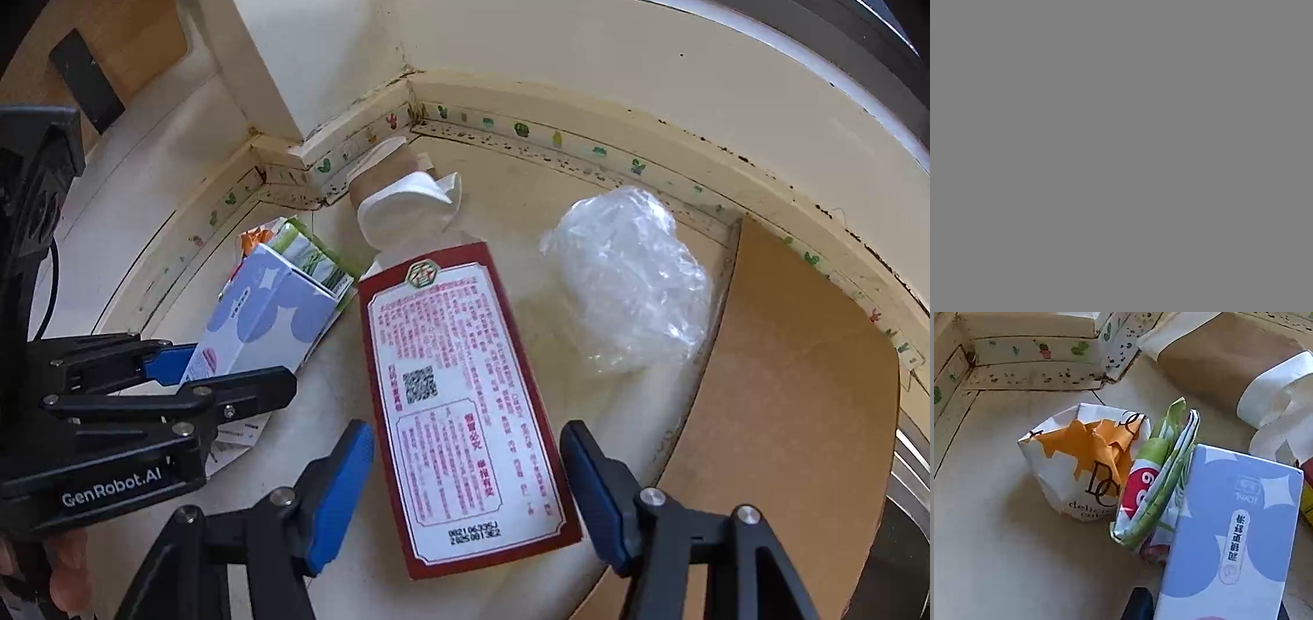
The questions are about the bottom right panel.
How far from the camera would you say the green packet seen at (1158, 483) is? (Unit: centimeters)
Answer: 10.7 centimeters
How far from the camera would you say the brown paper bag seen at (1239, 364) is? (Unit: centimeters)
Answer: 14.0 centimeters
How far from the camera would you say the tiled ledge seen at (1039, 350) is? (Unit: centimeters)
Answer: 17.3 centimeters
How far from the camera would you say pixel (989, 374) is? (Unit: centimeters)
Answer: 18.4 centimeters
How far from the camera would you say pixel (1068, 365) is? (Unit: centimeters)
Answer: 17.6 centimeters
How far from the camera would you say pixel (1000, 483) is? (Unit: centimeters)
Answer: 15.5 centimeters
